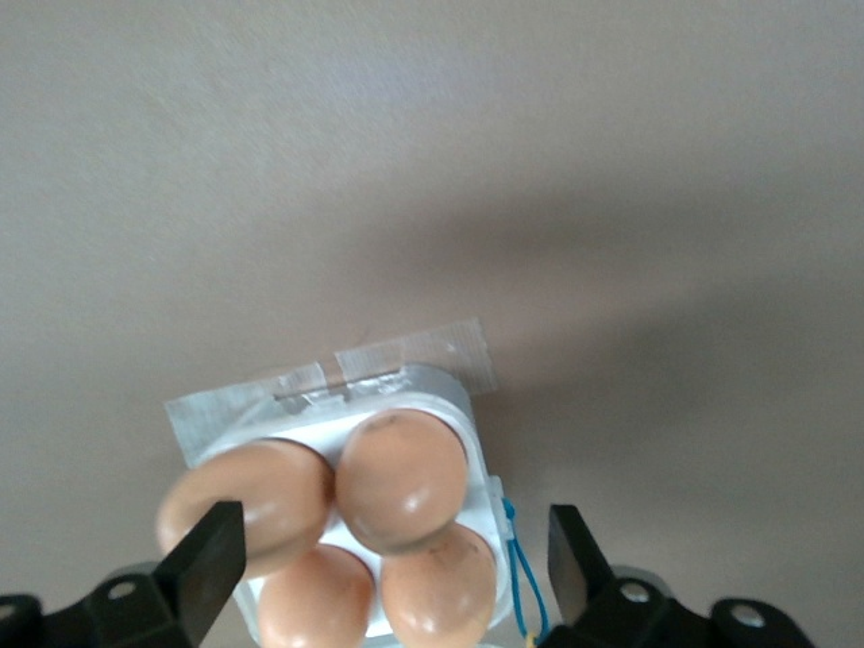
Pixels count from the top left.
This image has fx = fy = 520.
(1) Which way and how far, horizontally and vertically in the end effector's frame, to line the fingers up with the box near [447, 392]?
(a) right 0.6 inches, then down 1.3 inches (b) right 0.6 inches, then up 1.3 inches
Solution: (b) right 0.6 inches, then up 1.3 inches
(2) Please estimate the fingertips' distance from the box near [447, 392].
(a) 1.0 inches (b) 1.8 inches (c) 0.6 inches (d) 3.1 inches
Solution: (b) 1.8 inches
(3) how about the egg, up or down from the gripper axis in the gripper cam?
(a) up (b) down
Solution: (a) up
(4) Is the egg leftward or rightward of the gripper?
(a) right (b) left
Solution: (b) left
